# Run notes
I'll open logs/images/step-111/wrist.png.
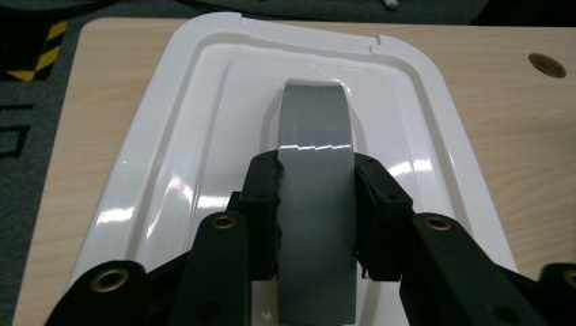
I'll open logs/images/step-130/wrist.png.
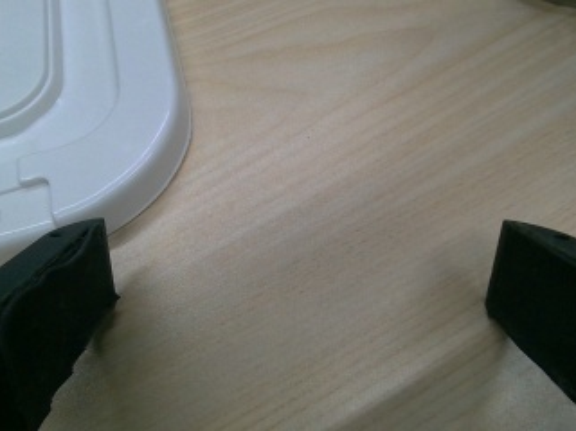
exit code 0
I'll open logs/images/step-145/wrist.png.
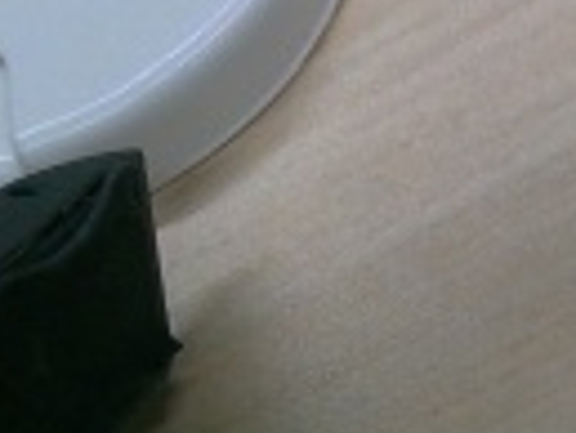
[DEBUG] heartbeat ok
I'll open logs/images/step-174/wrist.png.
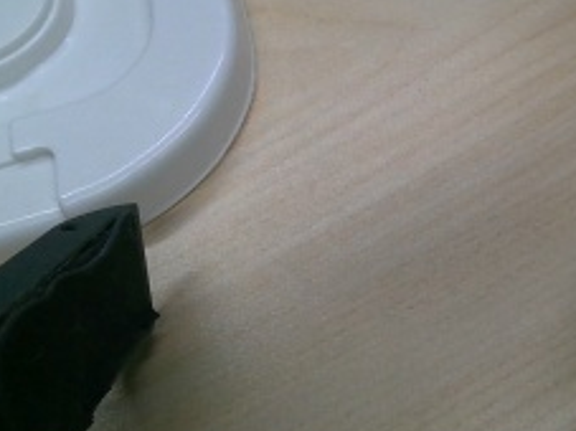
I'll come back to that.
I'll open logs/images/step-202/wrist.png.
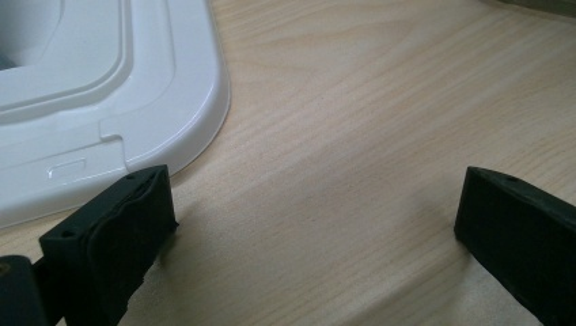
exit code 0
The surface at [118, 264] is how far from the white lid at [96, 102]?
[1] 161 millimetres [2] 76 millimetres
2
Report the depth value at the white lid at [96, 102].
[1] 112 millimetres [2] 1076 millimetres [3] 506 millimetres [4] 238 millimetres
1
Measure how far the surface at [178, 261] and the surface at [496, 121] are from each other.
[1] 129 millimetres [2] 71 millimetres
1
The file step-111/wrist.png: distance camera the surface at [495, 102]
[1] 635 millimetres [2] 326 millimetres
2
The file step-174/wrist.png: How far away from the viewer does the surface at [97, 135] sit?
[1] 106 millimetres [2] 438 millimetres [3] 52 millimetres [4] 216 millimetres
1
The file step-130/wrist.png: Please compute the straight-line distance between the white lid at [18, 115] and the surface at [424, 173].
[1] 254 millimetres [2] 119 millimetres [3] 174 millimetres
2
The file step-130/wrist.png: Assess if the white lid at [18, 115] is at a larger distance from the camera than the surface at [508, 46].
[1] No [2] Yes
1
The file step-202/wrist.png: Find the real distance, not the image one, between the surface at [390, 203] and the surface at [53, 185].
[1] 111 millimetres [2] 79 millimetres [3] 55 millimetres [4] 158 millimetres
1
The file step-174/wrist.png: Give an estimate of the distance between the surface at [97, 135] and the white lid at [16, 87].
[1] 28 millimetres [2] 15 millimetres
1
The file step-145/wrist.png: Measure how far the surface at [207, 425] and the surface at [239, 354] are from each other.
7 millimetres.
